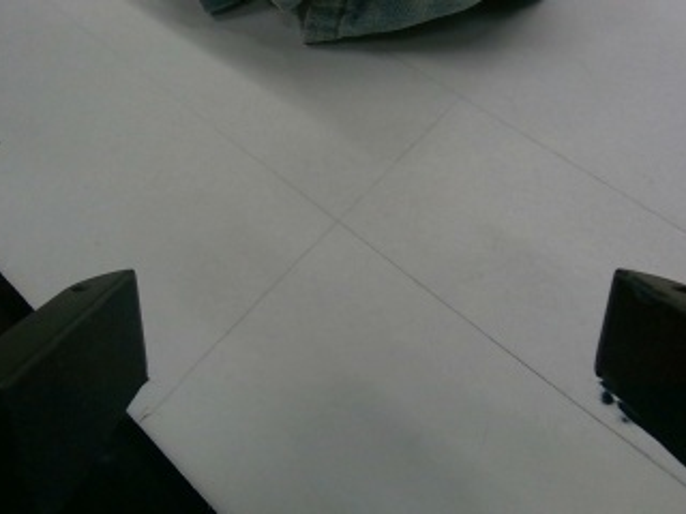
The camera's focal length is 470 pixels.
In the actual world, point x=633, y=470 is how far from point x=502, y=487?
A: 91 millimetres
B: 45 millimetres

B

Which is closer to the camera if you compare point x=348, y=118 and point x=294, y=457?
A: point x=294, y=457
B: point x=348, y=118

A

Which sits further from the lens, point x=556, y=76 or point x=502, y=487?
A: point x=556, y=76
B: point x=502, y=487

A

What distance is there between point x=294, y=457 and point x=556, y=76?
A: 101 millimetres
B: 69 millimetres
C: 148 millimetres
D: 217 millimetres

D

